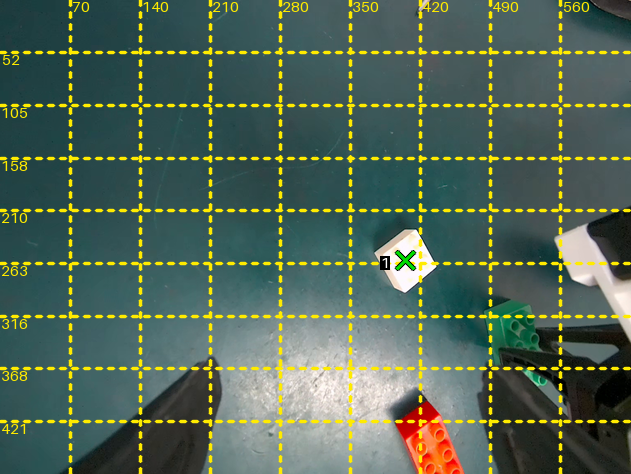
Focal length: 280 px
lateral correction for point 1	right
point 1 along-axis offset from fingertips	4.1in
